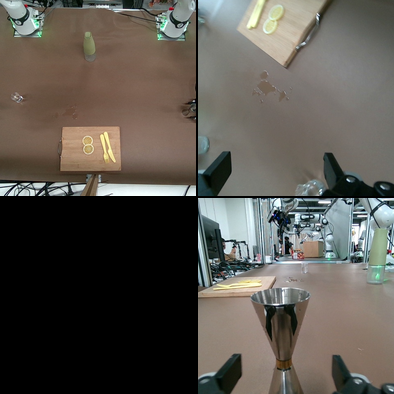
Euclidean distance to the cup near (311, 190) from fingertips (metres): 0.273
